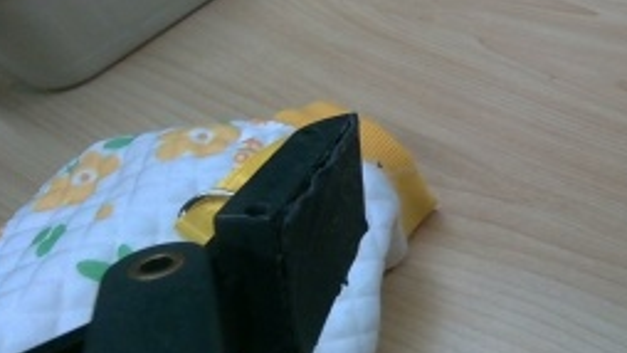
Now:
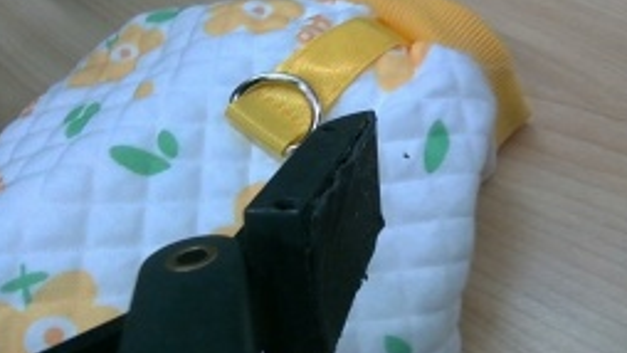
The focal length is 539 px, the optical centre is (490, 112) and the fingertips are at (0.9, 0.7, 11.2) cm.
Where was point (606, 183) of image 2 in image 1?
[500, 257]
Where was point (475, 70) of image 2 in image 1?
[380, 176]
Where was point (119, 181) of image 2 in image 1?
[85, 290]
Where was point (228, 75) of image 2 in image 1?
[177, 194]
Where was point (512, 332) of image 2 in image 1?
out of view
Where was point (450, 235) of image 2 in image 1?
[360, 312]
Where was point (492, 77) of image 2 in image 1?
[396, 179]
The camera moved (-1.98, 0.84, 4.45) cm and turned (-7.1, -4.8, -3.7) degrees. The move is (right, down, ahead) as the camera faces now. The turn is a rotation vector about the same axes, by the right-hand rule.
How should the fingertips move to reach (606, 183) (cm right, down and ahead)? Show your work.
Same point in image 1: (500, 257)
Lens distortion: small
Corrected for the turn = (500, 257) rotated by (7.1, 4.8, 3.7) degrees = (537, 190)
Shift in x = 537 - 606 = -69 px
Pixels from centre = 537 - 490 = 47 px
Depth = (focal length × move right - pixels from centre × move ahead) / shift = (539 × (-1.98) - 47 × 4.45) / (-69) = (-1067.22 - 209.15) / (-69) = -1276.37 / (-69) = 18.5 cm
Right of the camera = (x - centre x) × depth / focal length = (606 - 490) × 18.5 / 539 = 4.0 cm
Down from the camera = (y - centre y) × depth / focal length = (183 - 112) × 18.5 / 539 = 2.4 cm
From the fingertips = (right, down, depth) - fingertips = (4.0, 2.4, 18.5) - (0.9, 0.7, 11.2) = (3.1, 1.7, 7.3) cm
Between the fingers? no
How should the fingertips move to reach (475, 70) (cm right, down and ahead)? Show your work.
Same point in image 1: (380, 176)
Lens distortion: small
Corrected for the turn = (380, 176) rotated by (7.1, 4.8, 3.7) degrees = (425, 103)
Shift in x = 425 - 475 = -50 px
Pixels from centre = 425 - 490 = -65 px
Depth = (focal length × move right - pixels from centre × move ahead) / shift = (539 × (-1.98) - (-65) × 4.45) / (-50) = (-1067.22 - (-289.25)) / (-50) = -777.97 / (-50) = 15.6 cm
Right of the camera = (x - centre x) × depth / focal length = (475 - 490) × 15.6 / 539 = -0.4 cm
Down from the camera = (y - centre y) × depth / focal length = (70 - 112) × 15.6 / 539 = -1.2 cm
From the fingertips = (right, down, depth) - fingertips = (-0.4, -1.2, 15.6) - (0.9, 0.7, 11.2) = (-1.3, -1.9, 4.4) cm
Between the fingers? no
